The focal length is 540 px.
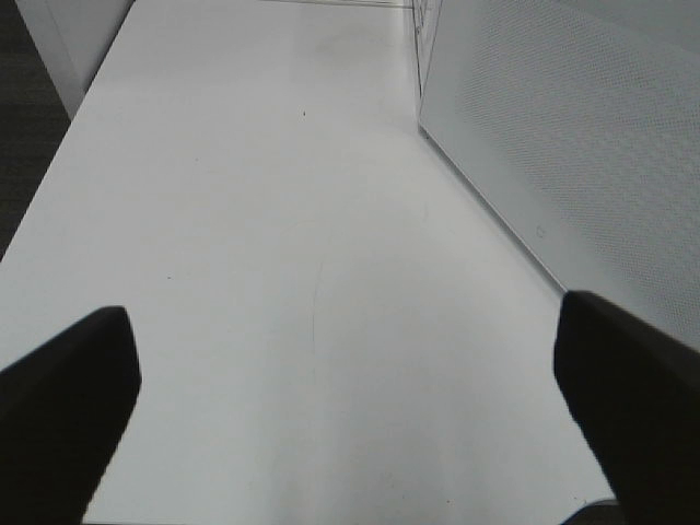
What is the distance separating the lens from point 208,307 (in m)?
0.423

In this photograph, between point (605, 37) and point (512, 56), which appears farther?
point (512, 56)

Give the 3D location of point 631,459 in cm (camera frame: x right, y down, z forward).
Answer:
(5.0, 3.9, 9.7)

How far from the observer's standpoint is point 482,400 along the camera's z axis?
38.5cm

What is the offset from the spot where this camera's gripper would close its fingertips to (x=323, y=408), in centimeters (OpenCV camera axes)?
(-1.7, 8.7, 25.6)

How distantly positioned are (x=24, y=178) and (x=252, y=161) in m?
1.203

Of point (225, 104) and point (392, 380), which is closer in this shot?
point (392, 380)

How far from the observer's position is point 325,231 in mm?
476

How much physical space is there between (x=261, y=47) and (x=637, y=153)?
0.458 m

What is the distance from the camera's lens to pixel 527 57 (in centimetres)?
38.6

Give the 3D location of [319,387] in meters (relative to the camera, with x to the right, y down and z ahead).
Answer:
(-0.020, 0.107, 0.386)

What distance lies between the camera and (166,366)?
391 millimetres

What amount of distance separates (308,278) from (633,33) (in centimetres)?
27.9

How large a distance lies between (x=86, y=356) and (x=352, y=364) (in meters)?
0.310

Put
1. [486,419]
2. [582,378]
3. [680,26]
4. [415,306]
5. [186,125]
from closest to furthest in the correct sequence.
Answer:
1. [582,378]
2. [680,26]
3. [486,419]
4. [415,306]
5. [186,125]

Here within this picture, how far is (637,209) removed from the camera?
0.340m

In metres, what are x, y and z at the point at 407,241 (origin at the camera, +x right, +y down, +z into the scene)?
(0.052, 0.003, 0.473)

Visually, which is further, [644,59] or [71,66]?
[71,66]

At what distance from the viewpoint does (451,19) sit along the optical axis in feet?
1.494

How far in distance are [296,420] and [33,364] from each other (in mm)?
297

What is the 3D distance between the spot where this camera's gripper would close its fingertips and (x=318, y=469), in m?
0.260

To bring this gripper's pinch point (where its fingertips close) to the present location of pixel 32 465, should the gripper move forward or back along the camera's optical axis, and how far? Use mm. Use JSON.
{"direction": "back", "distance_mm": 36}

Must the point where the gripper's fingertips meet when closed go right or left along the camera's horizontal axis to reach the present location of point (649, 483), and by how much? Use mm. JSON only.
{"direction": "right", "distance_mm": 51}

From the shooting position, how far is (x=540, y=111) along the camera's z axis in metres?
0.390

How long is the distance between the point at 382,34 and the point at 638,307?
45.7cm

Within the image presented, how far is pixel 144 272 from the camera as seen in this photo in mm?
441

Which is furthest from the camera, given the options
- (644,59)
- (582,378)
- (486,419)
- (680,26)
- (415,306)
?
(415,306)
